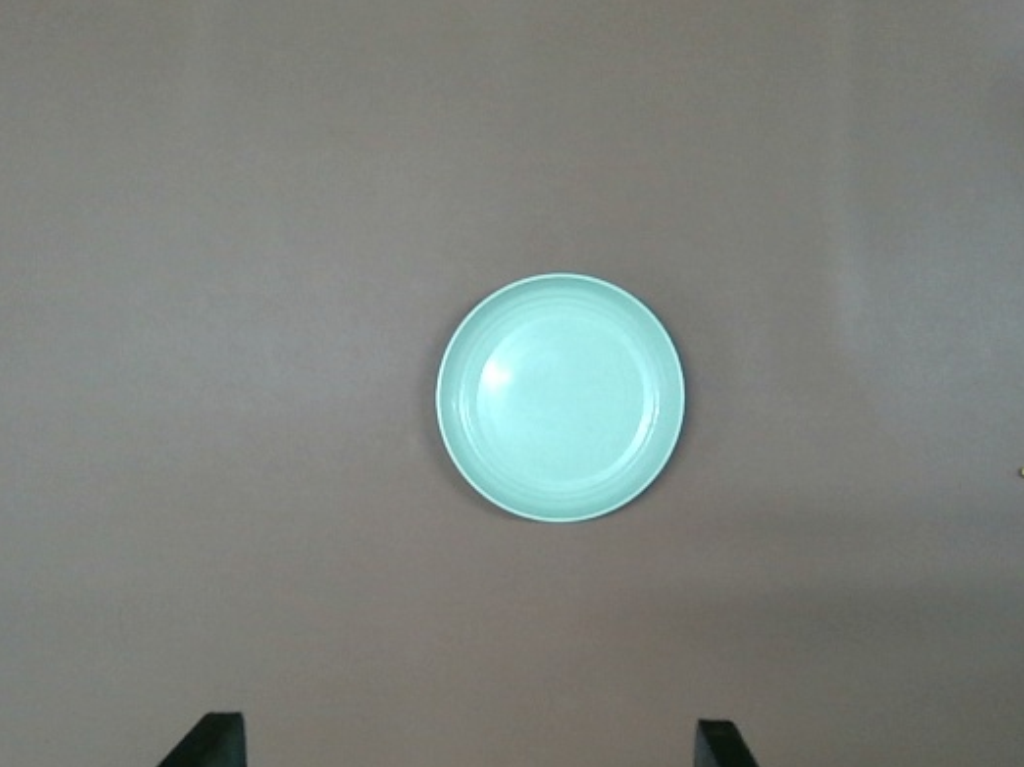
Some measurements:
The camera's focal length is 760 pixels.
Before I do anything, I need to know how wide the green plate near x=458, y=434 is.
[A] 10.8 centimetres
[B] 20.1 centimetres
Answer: [B] 20.1 centimetres
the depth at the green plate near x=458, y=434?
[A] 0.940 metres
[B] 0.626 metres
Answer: [B] 0.626 metres
